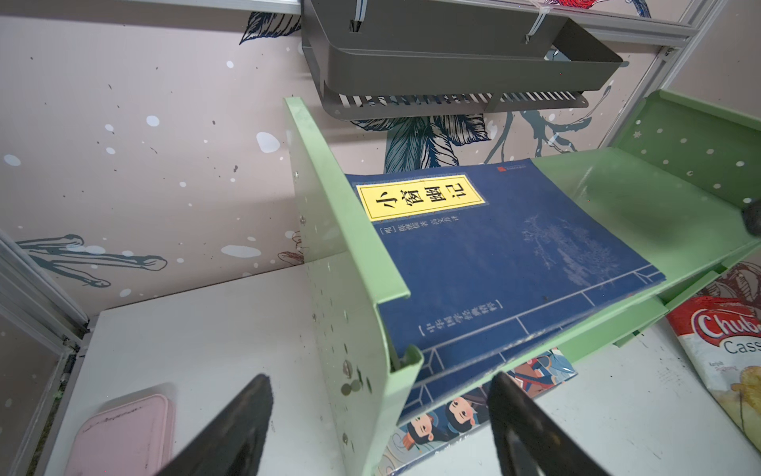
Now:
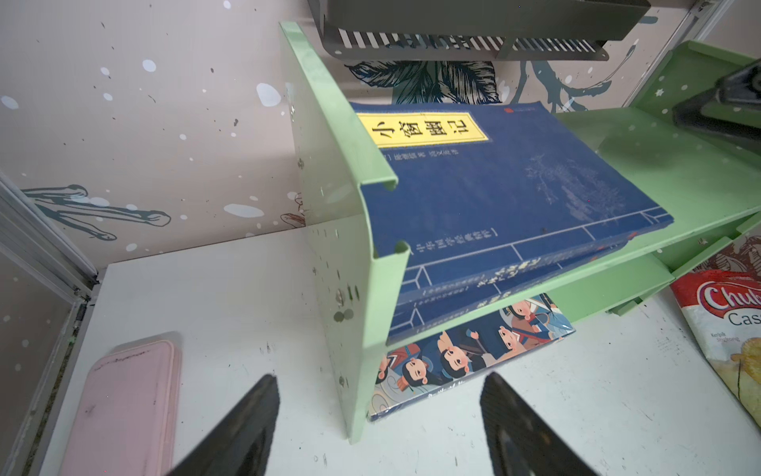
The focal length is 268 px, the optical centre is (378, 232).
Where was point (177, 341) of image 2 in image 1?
[171, 393]
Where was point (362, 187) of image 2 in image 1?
[377, 306]
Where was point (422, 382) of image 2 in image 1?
[428, 439]
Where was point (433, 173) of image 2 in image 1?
[434, 242]
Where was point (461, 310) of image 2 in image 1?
[468, 382]
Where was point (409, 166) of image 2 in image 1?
[413, 236]
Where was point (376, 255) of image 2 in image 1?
[392, 370]
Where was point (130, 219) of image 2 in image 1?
[126, 264]
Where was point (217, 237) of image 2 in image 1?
[214, 278]
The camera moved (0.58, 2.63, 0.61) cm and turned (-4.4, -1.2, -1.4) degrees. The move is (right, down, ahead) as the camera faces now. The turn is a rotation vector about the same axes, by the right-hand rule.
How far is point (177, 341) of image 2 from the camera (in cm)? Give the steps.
Match in image 1: (171, 393)
Lens distortion: small, but non-square pixels can throw off triangulation
Depth by eye ~ 38.3 cm
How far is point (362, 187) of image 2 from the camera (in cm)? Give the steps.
Match in image 1: (377, 306)
Lens distortion: small
Corrected for the turn = (377, 306) rotated by (4.4, 1.2, 1.4) degrees = (381, 284)
Disparity in y = 284 - 187 = 97 px
Pixels from centre = 284 - 232 = 52 px
Depth = (focal length * move down - pixels from centre * move ahead) / disparity = (268 * 2.63 - 52 * 0.61) / 97 = (704.84 - 31.72) / 97 = 673.12 / 97 = 6.9 cm
